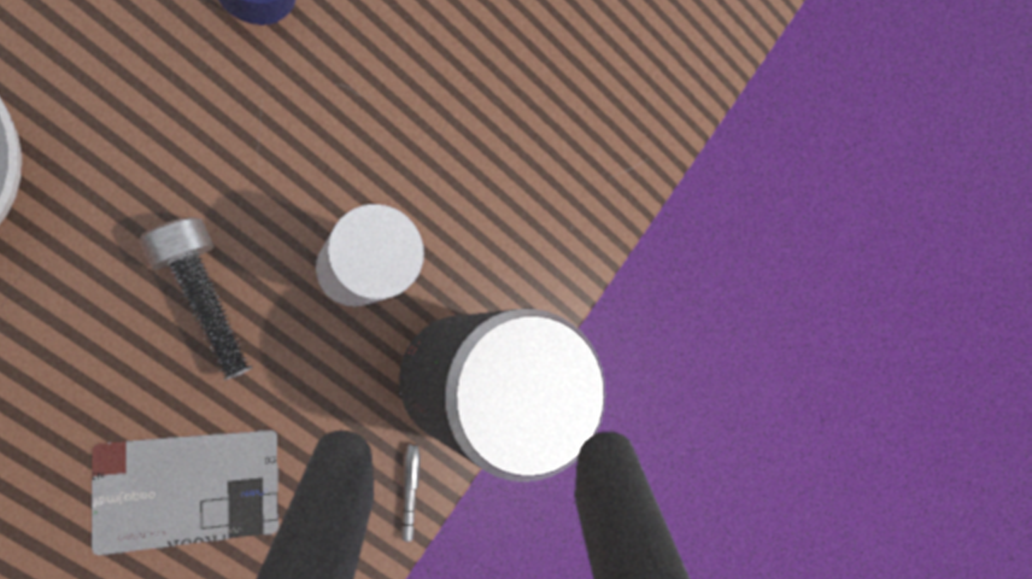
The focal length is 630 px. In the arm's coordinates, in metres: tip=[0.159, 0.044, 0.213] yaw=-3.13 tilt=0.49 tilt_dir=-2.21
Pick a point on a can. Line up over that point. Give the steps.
Can: pixel (504, 390)
Where the gripper would land: (335, 377)
Gap right in the image ≈ 0.059 m
Gap up in the image ≈ 0.000 m
Image right, in the arm's axes = (cos(yaw), sin(yaw)) = (cos(-3.13), sin(-3.13)) = (-1.000, -0.012)
Image up, in the arm's axes = (-sin(yaw), cos(yaw)) = (0.012, -1.000)
Move = gap right × image right + gap up × image up = 0.059 × (-1.000, -0.012) + 0.000 × (0.012, -1.000) = (-0.059, -0.001) m
Goal = tip + move = (0.159, 0.044) + (-0.059, -0.001) = (0.100, 0.043) m
Length of the move = √((-0.059)² + (-0.001)²) = 0.059 m
Already lined up (within 0.02 m)? 0.059 ≥ 0.02, so no
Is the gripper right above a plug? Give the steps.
Plug: pixel (410, 487)
Where the gripper would land: (335, 377)
Gap right in the image ≈ 0.041 m
Gap up in the image ≈ -0.060 m
Image right, in the arm's axes = (cos(yaw), sin(yaw)) = (cos(-3.13), sin(-3.13)) = (-1.000, -0.012)
Image up, in the arm's axes = (-sin(yaw), cos(yaw)) = (0.012, -1.000)
Move = gap right × image right + gap up × image up = 0.041 × (-1.000, -0.012) + (-0.060) × (0.012, -1.000) = (-0.042, 0.060) m
Goal = tip + move = (0.159, 0.044) + (-0.042, 0.060) = (0.117, 0.104) m
Length of the move = √((-0.042)² + 0.060²) = 0.073 m
Lined up (within 0.02 m)? 0.073 ≥ 0.02, so no
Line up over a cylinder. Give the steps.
Cylinder: pixel (369, 257)
Where the gripper would land: (335, 377)
Gap right in the image ≈ 0.007 m
Gap up in the image ≈ 0.058 m
Image right, in the arm's axes = (cos(yaw), sin(yaw)) = (cos(-3.13), sin(-3.13)) = (-1.000, -0.012)
Image up, in the arm's axes = (-sin(yaw), cos(yaw)) = (0.012, -1.000)
Move = gap right × image right + gap up × image up = 0.007 × (-1.000, -0.012) + 0.058 × (0.012, -1.000) = (-0.006, -0.058) m
Goal = tip + move = (0.159, 0.044) + (-0.006, -0.058) = (0.153, -0.014) m
Length of the move = √((-0.006)² + (-0.058)²) = 0.058 m
Already lined up (within 0.02 m)? 0.058 ≥ 0.02, so no
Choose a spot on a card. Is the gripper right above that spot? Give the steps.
Card: pixel (183, 491)
Where the gripper would land: (335, 377)
Gap right in the image ≈ -0.075 m
Gap up in the image ≈ -0.057 m
Image right, in the arm's axes = (cos(yaw), sin(yaw)) = (cos(-3.13), sin(-3.13)) = (-1.000, -0.012)
Image up, in the arm's axes = (-sin(yaw), cos(yaw)) = (0.012, -1.000)
Move = gap right × image right + gap up × image up = -0.075 × (-1.000, -0.012) + (-0.057) × (0.012, -1.000) = (0.074, 0.058) m
Goal = tip + move = (0.159, 0.044) + (0.074, 0.058) = (0.233, 0.102) m
Length of the move = √(0.074² + 0.058²) = 0.094 m
Lined up (within 0.02 m)? 0.094 ≥ 0.02, so no
